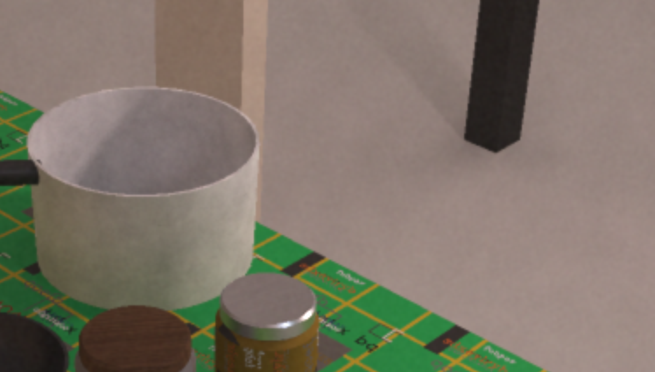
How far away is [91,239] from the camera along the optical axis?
3.942ft

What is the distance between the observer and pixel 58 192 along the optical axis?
1.196 metres

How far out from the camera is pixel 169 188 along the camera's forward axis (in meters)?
1.392

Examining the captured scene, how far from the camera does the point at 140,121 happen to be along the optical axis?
1358 millimetres

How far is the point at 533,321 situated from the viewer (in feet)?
8.698

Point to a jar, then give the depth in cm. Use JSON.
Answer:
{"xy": [265, 353], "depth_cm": 105.7}

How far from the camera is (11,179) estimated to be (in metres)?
1.201

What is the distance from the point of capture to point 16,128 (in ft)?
4.939

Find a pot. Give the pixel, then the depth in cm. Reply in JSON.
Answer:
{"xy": [116, 228], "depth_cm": 119.0}

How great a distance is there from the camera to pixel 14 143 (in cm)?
147.9
